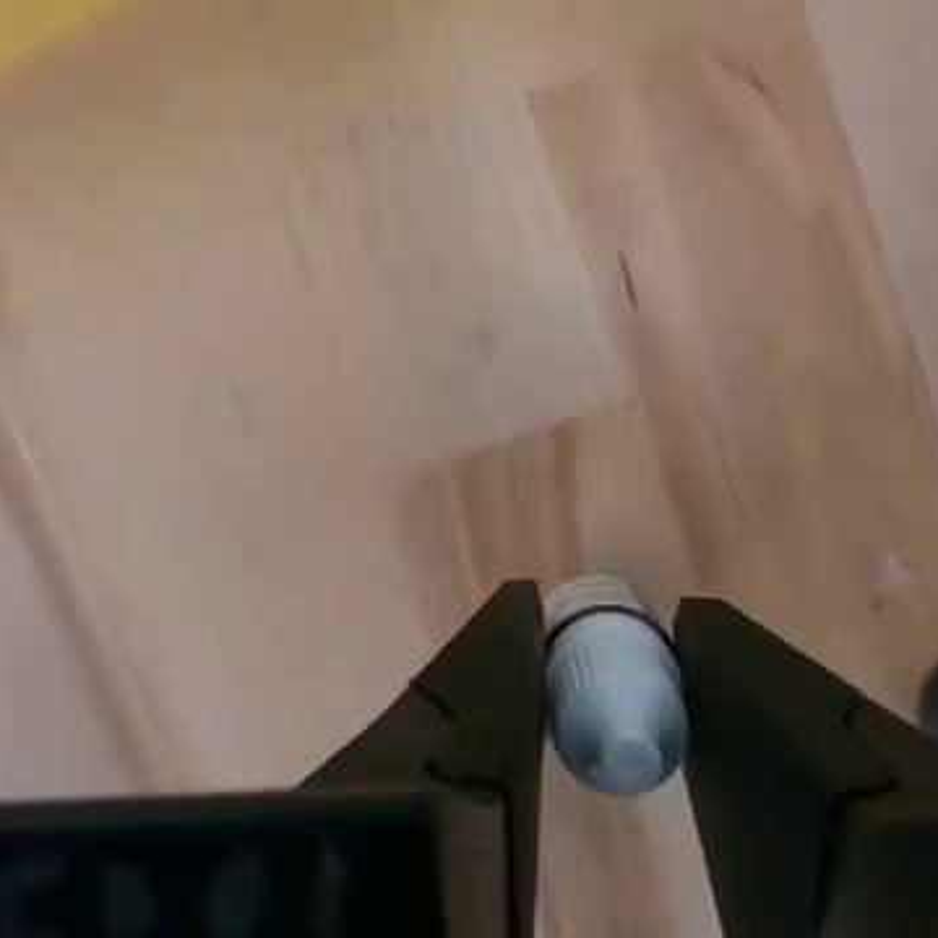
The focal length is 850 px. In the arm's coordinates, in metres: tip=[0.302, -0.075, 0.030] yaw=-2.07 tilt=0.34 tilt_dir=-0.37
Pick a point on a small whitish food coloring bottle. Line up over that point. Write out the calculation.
Small whitish food coloring bottle: pixel (611, 689)
Where the gripper would land: (619, 624)
Gap right in the image ≈ -0.002 m
Gap up in the image ≈ -0.002 m
Image right, in the arm's axes = (cos(yaw), sin(yaw)) = (cos(-2.07), sin(-2.07)) = (-0.479, -0.878)
Image up, in the arm's axes = (-sin(yaw), cos(yaw)) = (0.878, -0.479)
Move = gap right × image right + gap up × image up = -0.002 × (-0.479, -0.878) + (-0.002) × (0.878, -0.479) = (-0.001, 0.003) m
Target = tip + move = (0.302, -0.075) + (-0.001, 0.003) = (0.301, -0.072) m
Length of the move = √((-0.001)² + 0.003²) = 0.003 m
Lined up to begin with (within 0.02 m)? 0.003 < 0.02, so yes
